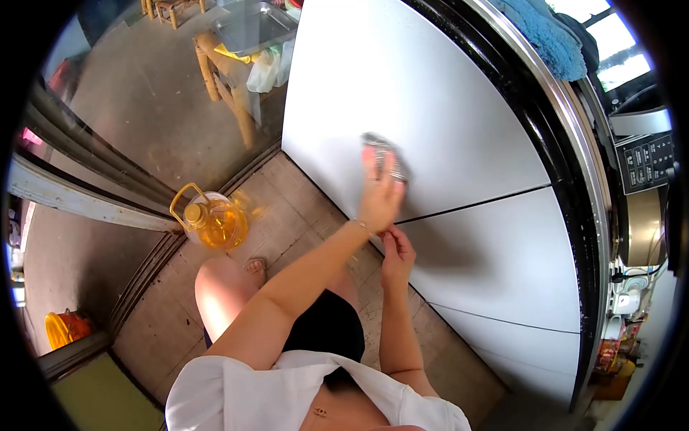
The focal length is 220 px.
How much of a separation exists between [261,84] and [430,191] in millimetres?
486

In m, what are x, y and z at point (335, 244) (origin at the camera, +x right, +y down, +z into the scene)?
(-0.016, 0.038, 0.347)

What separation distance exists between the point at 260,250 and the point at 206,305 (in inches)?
17.44

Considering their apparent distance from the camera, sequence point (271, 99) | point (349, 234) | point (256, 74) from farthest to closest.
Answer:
point (271, 99) → point (256, 74) → point (349, 234)

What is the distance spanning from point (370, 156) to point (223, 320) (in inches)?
15.25

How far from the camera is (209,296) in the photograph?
0.30m

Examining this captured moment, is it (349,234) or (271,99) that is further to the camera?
(271,99)

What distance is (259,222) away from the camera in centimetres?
77.3

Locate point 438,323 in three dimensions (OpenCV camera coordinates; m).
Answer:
(0.458, 0.514, 0.951)

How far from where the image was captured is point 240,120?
2.168ft

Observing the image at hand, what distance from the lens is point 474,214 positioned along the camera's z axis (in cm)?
34.7

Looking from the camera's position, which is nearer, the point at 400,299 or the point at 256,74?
the point at 400,299

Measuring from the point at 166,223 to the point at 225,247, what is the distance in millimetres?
239

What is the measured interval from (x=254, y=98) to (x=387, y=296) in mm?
653

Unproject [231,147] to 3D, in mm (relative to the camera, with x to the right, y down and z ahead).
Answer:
(-468, -296, 779)

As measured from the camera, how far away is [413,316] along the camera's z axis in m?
0.89

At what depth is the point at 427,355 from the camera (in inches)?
36.02

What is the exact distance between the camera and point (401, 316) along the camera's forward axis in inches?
14.23

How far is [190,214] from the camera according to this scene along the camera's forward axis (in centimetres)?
39.4

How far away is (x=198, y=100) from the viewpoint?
75.1 centimetres

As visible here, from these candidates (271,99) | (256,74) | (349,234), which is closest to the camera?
(349,234)

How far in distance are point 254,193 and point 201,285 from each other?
0.52m
